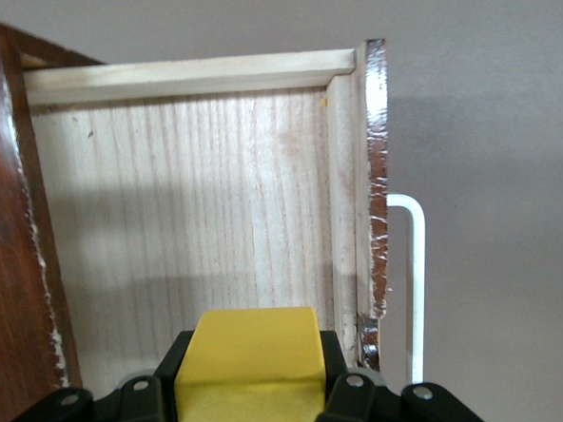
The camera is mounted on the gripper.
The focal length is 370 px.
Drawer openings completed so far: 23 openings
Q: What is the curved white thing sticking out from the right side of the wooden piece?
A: A drawer handle
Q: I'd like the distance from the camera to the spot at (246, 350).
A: around 131 mm
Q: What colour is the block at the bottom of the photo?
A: Yellow
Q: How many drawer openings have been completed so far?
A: So far, 23 openings have been completed.
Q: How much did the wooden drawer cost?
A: The photo doesn't show what the drawer cost, so I can't tell.
